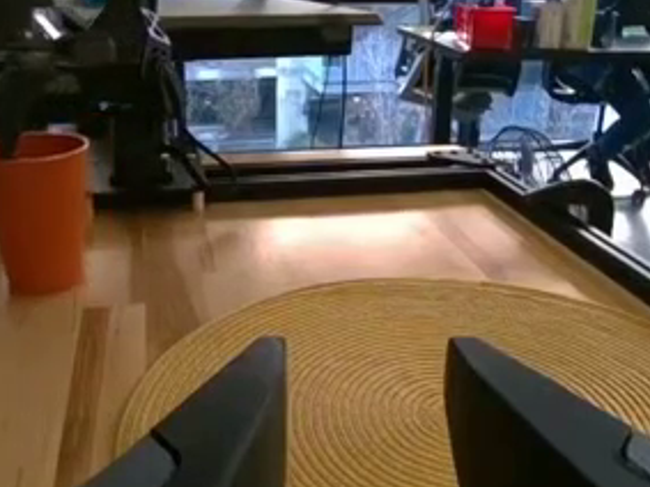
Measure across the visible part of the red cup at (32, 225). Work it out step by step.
Physical size ≈ 11.6 cm
Edge pixels: (29, 134), (35, 292)
Apparent size = √((35 - 29)² + (292 - 134)²) = 158 px
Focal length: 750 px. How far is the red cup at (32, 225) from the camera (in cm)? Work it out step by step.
Distance from the camera = focal length × physical size / apparent size = 750 × 11.6 / 158 = 55.1 cm
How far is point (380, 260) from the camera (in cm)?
61.3
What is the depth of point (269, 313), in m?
0.515
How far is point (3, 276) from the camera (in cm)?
57.3
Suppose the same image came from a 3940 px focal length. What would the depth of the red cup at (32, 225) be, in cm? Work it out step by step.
Distance from the camera = focal length × physical size / apparent size = 3940 × 11.6 / 158 = 289.3 cm
